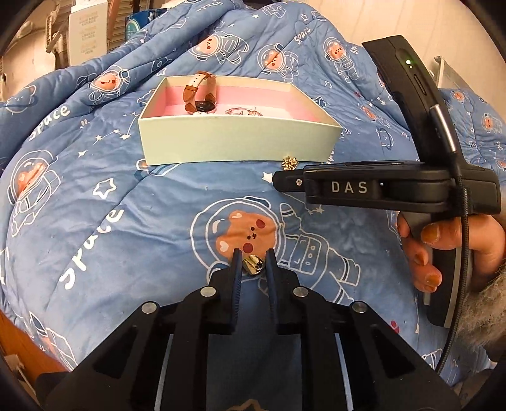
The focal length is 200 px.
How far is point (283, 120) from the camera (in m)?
0.160
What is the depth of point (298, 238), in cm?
14.1
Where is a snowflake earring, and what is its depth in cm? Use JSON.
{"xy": [290, 163], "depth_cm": 19.4}
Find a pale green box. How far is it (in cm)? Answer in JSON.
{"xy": [234, 142], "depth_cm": 16.8}
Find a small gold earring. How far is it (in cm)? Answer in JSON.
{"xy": [252, 265], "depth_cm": 11.9}
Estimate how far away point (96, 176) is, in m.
0.132
